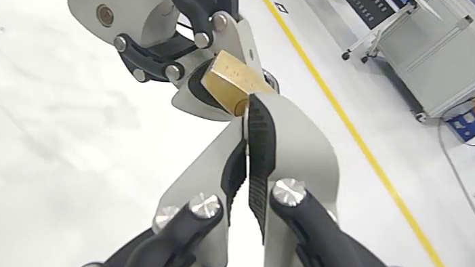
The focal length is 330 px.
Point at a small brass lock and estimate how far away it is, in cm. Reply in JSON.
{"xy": [233, 80], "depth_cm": 15.2}
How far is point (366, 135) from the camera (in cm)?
218.0
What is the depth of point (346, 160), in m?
1.868
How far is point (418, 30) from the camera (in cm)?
286.6
